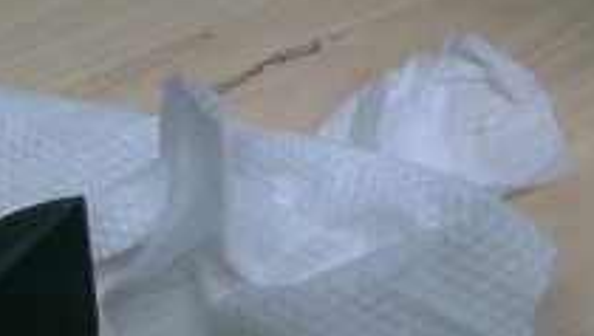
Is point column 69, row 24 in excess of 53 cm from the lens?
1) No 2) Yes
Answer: 1
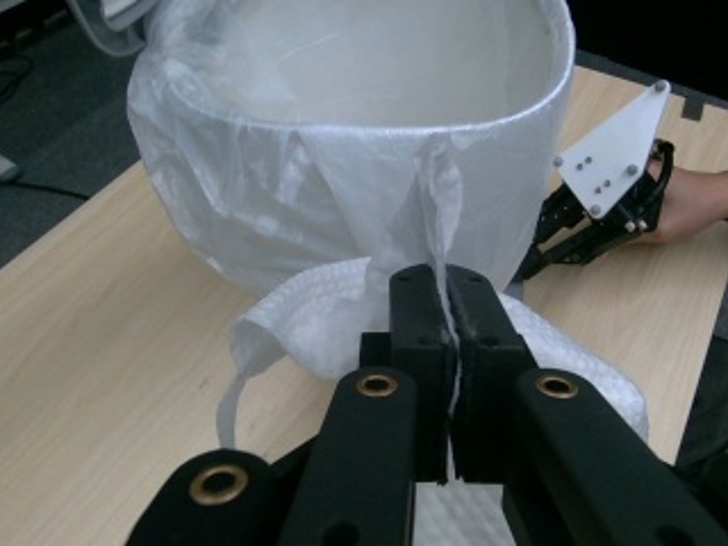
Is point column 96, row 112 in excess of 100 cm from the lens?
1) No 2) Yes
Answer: 2
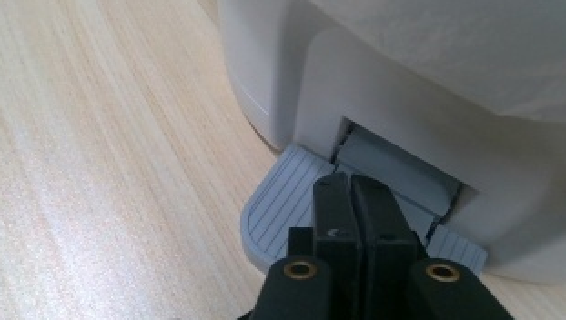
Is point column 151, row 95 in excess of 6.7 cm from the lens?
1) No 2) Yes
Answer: 2
